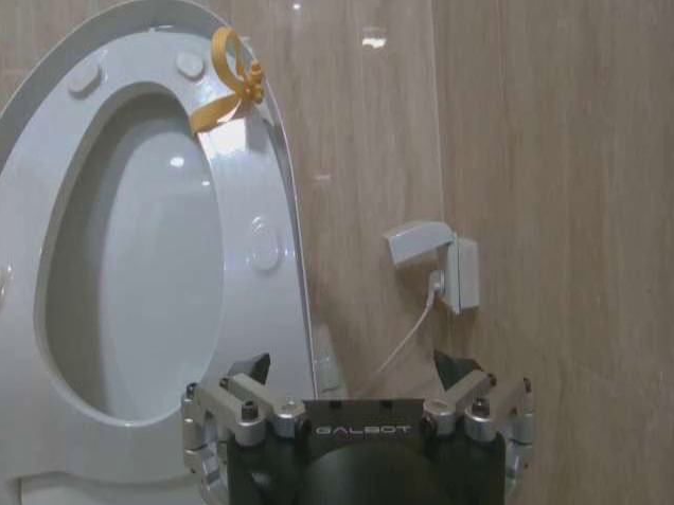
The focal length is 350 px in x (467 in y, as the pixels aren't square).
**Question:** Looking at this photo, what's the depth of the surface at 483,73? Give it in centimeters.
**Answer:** It's 51.6 cm away.

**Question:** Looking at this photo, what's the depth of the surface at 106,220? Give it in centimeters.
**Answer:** It's 43.4 cm away.

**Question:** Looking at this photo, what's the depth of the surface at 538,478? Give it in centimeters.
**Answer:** It's 45.1 cm away.

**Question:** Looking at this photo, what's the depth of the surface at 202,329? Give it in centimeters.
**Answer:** It's 42.6 cm away.

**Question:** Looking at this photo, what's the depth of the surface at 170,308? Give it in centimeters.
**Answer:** It's 42.9 cm away.

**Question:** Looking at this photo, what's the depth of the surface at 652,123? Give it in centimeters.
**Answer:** It's 26.3 cm away.

